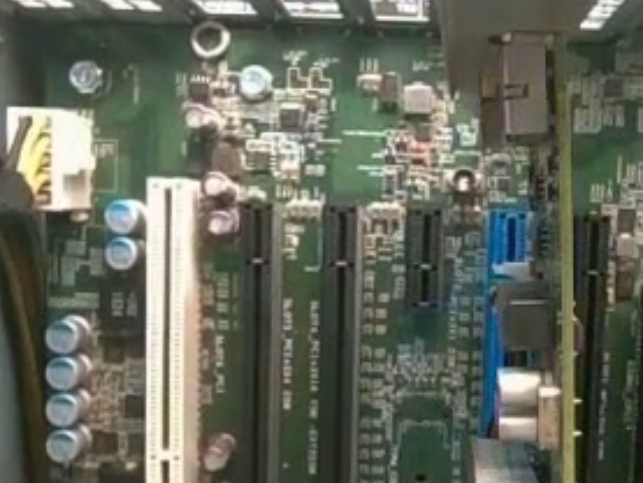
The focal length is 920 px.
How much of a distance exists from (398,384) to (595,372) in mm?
50

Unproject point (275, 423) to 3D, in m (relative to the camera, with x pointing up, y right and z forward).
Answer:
(-0.047, -0.011, 0.235)

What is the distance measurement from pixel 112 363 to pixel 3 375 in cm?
2.5

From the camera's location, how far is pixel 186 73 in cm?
23.8

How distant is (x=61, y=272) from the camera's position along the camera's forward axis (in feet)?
0.795

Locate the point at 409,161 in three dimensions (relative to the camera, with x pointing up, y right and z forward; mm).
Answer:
(20, 23, 231)

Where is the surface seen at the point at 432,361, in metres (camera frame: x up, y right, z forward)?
(-0.031, 0.029, 0.231)

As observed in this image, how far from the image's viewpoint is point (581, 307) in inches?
8.71

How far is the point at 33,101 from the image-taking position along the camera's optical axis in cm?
24.3

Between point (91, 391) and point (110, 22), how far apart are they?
9.2cm

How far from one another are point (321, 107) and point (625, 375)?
0.337 ft

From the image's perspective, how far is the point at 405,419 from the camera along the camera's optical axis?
9.15 inches

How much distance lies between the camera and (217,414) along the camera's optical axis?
0.781 ft

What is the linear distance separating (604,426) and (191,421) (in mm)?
104

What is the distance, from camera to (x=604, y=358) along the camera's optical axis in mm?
225

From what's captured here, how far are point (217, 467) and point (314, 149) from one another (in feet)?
0.269

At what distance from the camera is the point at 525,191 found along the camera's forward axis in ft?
0.746

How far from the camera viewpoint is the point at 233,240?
0.774 feet
